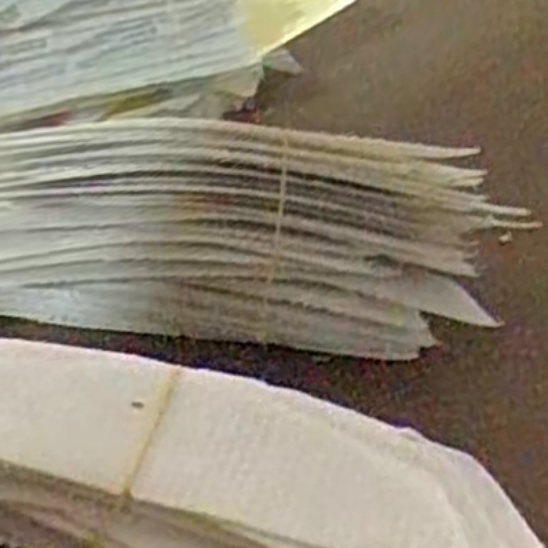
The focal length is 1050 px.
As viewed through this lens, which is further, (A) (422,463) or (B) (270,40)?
(B) (270,40)

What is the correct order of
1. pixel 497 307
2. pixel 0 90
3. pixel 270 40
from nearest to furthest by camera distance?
pixel 497 307
pixel 0 90
pixel 270 40

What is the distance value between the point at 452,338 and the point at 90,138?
0.534 ft

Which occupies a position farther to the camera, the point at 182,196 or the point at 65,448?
the point at 182,196

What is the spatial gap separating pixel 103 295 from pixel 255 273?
0.065m

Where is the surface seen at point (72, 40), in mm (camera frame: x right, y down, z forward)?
(-88, -101, 452)

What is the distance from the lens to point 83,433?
0.302 m

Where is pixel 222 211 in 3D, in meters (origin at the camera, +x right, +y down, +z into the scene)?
(-0.020, -0.024, 0.403)

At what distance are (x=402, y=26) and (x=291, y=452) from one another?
14.80 inches

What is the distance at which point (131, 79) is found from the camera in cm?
46.2

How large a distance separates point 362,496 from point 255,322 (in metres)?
0.134

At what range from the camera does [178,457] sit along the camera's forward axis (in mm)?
296

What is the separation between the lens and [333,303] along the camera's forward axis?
404 millimetres

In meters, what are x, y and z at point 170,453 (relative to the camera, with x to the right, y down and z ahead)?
(-0.030, 0.051, 0.297)

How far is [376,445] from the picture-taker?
311 mm

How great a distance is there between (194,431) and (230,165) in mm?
131

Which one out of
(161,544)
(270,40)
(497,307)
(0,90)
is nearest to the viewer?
(161,544)

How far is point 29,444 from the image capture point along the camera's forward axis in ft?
0.982

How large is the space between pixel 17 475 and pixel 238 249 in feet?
0.460

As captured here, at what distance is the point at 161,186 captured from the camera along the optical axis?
0.410 meters

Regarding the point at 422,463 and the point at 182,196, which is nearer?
the point at 422,463

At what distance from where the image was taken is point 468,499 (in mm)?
303

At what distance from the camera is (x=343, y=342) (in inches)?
16.21
